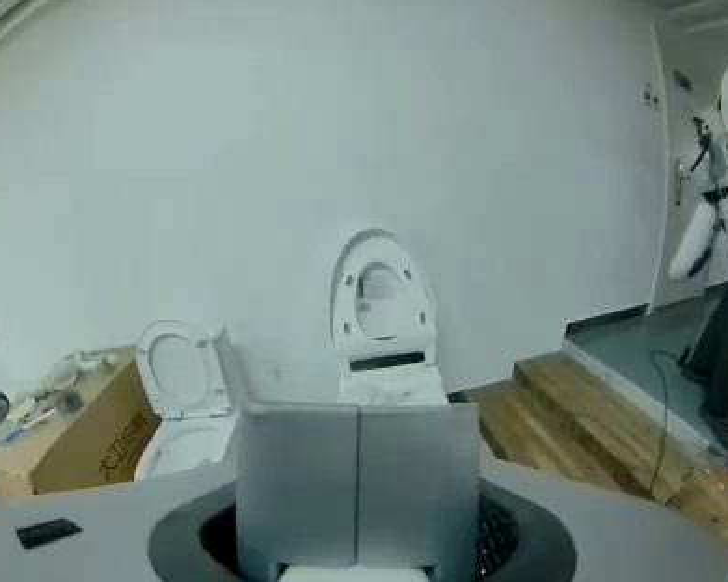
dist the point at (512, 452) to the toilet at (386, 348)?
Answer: Approximately 74.9cm
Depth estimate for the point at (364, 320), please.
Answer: Approximately 116.5cm
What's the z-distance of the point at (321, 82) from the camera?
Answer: Approximately 99.5cm
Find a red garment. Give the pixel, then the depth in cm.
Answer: I don't see a red garment.
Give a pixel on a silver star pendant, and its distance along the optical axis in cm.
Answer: The camera can't see the silver star pendant from here.
